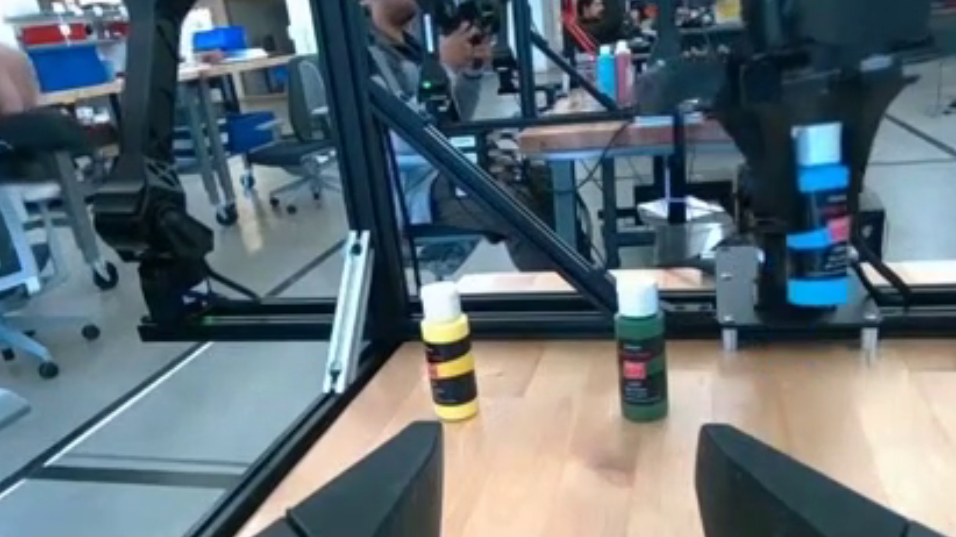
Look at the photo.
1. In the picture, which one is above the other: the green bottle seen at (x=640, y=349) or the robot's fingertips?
The green bottle seen at (x=640, y=349)
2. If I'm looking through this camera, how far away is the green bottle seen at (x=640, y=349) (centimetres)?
50.8 centimeters
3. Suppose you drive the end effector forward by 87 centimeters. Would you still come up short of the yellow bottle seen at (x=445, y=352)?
No
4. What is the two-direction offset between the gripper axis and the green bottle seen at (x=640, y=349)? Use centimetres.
7.7 centimeters right, 13.7 centimeters down
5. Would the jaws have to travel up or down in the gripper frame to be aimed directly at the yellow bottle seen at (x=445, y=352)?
Down
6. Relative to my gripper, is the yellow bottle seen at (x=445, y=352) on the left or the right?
Left
